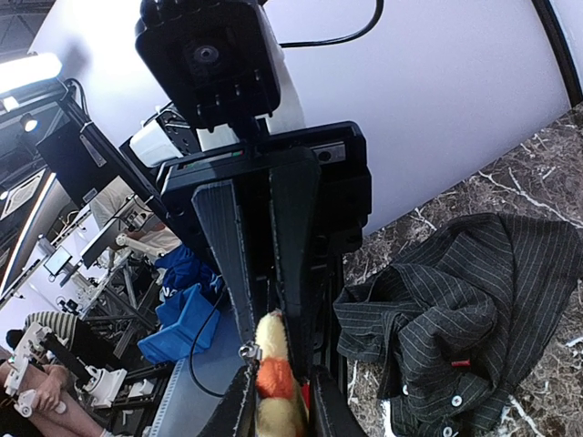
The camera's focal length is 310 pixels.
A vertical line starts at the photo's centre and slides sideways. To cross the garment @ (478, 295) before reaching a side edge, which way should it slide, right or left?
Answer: right
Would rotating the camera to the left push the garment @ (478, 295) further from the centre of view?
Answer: yes
